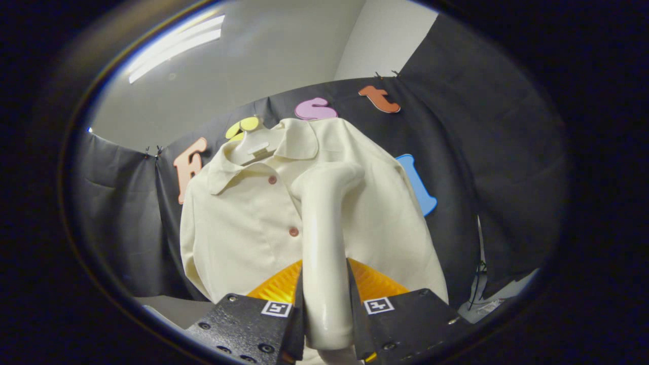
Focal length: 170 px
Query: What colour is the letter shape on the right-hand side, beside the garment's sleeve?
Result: Blue
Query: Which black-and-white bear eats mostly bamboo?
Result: The giant panda
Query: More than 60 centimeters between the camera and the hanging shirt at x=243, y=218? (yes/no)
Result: no
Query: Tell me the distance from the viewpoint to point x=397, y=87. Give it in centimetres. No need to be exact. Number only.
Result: 85
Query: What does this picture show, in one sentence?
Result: A robotic gripper holds a smooth, off-white, curved-headed object that looks like a garment steamer in front of a button-front shirt.
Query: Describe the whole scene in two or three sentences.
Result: Through a round fisheye view, a black gripper with yellow-orange pads and printed square markers grips a glossy off-white handheld object. Behind it is a cream collared shirt with buttons, set against a dark curtain decorated with colourful letter shapes. A pale wall and a bright light are visible above the curtain.
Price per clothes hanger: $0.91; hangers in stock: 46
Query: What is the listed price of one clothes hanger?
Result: $0.91
